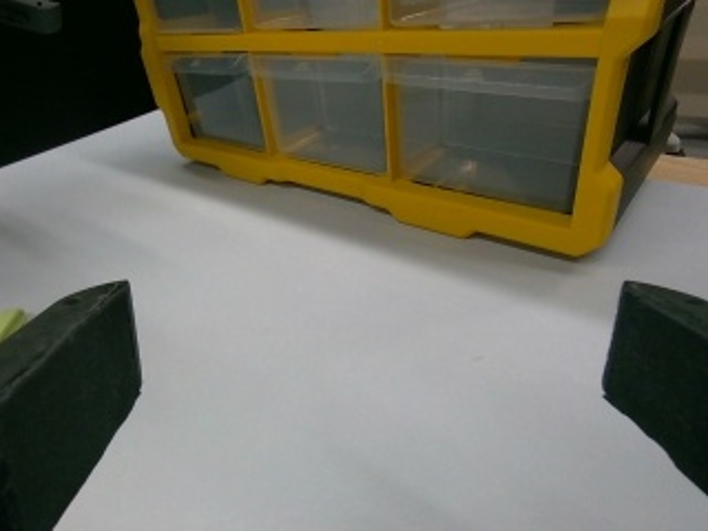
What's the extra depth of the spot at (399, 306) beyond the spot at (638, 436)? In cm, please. 7.7cm
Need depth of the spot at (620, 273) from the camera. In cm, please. 26.2cm
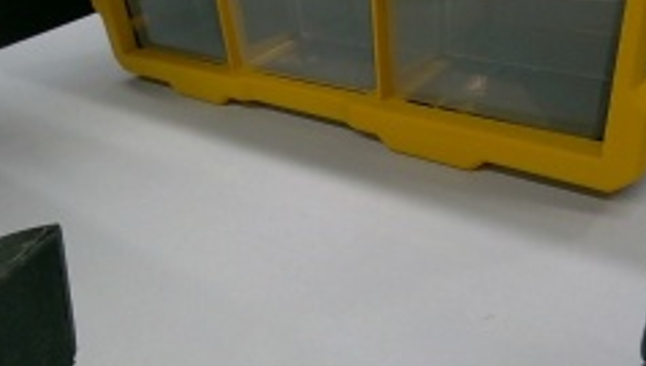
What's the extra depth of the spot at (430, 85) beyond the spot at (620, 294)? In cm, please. 9.4cm
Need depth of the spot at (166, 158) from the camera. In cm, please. 35.8cm
